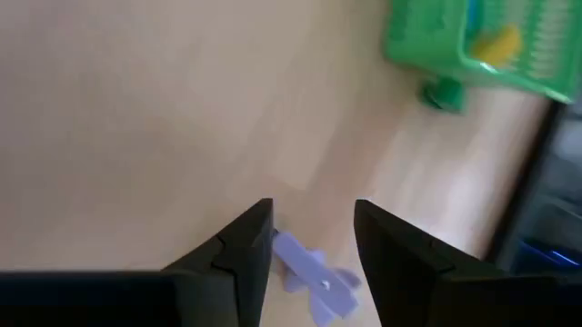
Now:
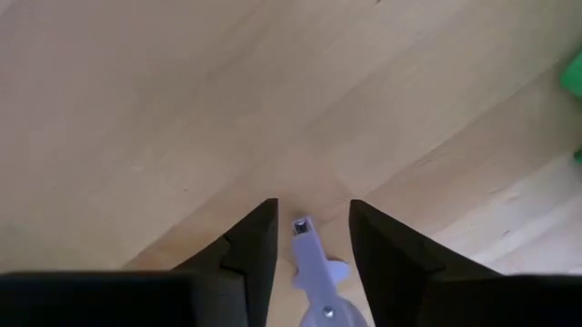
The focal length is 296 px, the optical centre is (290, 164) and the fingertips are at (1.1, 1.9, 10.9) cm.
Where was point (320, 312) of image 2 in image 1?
[318, 287]
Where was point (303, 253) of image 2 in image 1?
[284, 252]
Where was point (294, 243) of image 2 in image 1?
[277, 244]
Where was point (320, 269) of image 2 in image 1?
[305, 256]
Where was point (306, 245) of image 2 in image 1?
[287, 245]
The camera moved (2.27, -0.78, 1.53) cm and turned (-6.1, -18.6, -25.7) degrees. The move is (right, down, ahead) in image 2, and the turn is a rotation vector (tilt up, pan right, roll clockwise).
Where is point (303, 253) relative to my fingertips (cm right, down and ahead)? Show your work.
Same point in image 1: (284, 252)
Lens distortion: small
Corrected for the turn = (284, 252) rotated by (6.1, 18.6, 25.7) degrees = (347, 231)
Disparity in x = 347 - 303 = 44 px
Pixels from centre = 347 - 290 = 57 px
Depth = (focal length * move right - pixels from centre * move ahead) / disparity = (296 * 2.27 - 57 * 1.53) / 44 = (671.92 - 87.21) / 44 = 584.71 / 44 = 13.3 cm
Right of the camera = (x - centre x) * depth / focal length = (303 - 290) * 13.3 / 296 = 0.6 cm
Down from the camera = (y - centre y) * depth / focal length = (253 - 164) * 13.3 / 296 = 4.0 cm
Offset = (right, down, depth) - fingertips = (0.6, 4.0, 13.3) - (1.1, 1.9, 10.9) = (-0.5, 2.1, 2.4) cm
Is that point where the fingertips would close? no
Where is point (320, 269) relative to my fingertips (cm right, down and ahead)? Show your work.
Same point in image 1: (305, 256)
Lens distortion: small
Corrected for the turn = (305, 256) rotated by (6.1, 18.6, 25.7) degrees = (364, 246)
Disparity in x = 364 - 320 = 44 px
Pixels from centre = 364 - 290 = 74 px
Depth = (focal length * move right - pixels from centre * move ahead) / disparity = (296 * 2.27 - 74 * 1.53) / 44 = (671.92 - 113.22) / 44 = 558.7 / 44 = 12.7 cm
Right of the camera = (x - centre x) * depth / focal length = (320 - 290) * 12.7 / 296 = 1.3 cm
Down from the camera = (y - centre y) * depth / focal length = (269 - 164) * 12.7 / 296 = 4.5 cm
Offset = (right, down, depth) - fingertips = (1.3, 4.5, 12.7) - (1.1, 1.9, 10.9) = (0.2, 2.6, 1.8) cm
Is that point where the fingertips would close? no
